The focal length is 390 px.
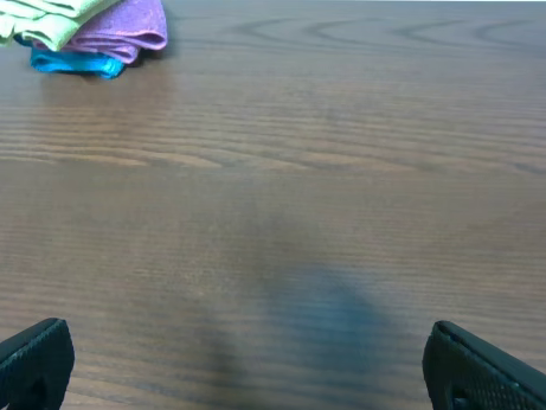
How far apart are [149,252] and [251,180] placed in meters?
0.098

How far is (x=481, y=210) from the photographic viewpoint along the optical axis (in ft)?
0.969

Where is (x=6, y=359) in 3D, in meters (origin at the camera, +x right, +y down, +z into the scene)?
(-0.050, 0.029, 0.068)

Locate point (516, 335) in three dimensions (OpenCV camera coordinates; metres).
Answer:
(0.141, 0.076, 0.232)

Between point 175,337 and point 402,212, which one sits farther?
point 402,212

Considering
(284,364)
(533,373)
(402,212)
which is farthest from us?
(402,212)

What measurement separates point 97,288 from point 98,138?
0.508 ft

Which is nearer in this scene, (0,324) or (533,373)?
(533,373)

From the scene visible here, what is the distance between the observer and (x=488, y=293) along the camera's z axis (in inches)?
9.81

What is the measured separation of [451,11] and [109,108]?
1.533ft

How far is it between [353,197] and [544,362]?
14.9cm

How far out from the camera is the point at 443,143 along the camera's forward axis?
0.345 metres

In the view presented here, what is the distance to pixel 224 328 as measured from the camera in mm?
224

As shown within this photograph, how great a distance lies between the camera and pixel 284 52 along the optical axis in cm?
44.4

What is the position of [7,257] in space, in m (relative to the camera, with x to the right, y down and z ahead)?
(-0.180, 0.036, 0.246)

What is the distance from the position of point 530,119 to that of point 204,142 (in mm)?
303

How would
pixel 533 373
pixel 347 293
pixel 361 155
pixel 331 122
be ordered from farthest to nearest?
1. pixel 331 122
2. pixel 361 155
3. pixel 347 293
4. pixel 533 373

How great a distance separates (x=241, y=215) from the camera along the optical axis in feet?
0.923

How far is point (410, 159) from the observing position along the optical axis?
12.97 inches

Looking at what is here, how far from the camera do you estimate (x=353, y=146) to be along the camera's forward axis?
338mm

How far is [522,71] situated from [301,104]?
0.827ft

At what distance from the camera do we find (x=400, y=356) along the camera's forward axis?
0.220 meters

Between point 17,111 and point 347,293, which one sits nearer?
point 347,293
